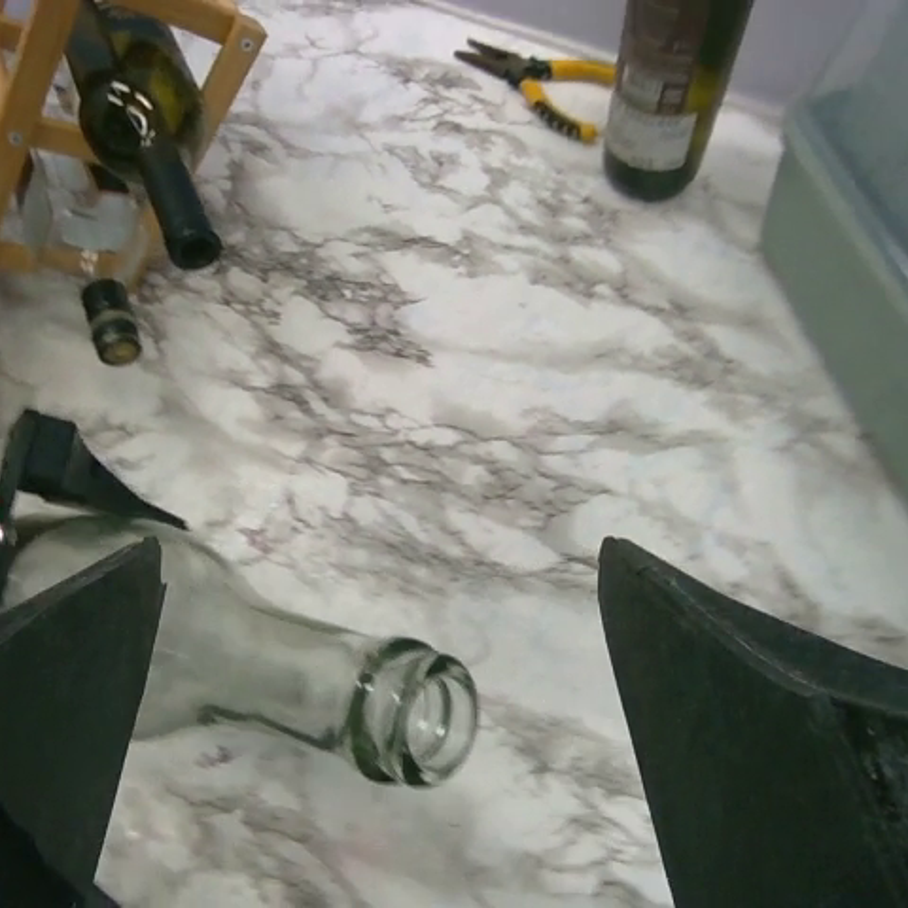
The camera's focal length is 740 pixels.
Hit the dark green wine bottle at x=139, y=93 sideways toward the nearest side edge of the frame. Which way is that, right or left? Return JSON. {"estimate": "left"}
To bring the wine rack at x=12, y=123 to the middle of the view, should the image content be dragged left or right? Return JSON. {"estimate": "right"}
